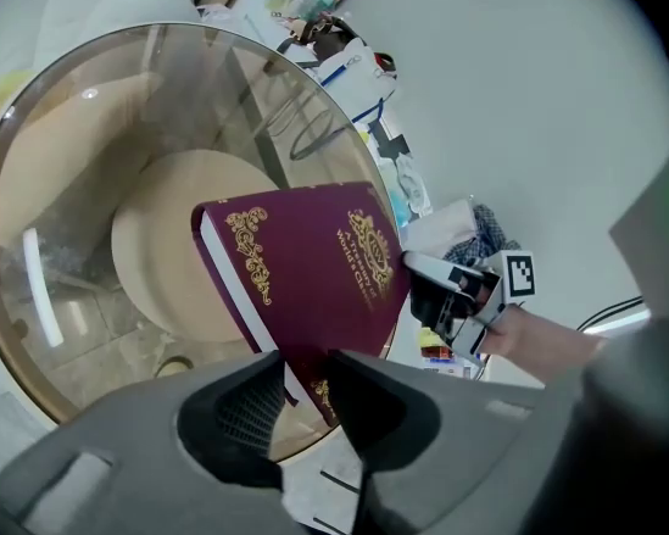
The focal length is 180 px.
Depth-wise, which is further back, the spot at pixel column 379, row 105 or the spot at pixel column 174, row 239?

The spot at pixel column 379, row 105.

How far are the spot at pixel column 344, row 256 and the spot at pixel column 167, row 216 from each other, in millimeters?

369 mm.

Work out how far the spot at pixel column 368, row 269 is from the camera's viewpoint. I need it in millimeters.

175 mm.

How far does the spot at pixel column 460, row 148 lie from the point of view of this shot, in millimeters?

484 mm.

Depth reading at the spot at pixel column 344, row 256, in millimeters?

153 mm.

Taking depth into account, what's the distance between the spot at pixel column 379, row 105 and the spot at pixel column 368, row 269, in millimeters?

541 mm.

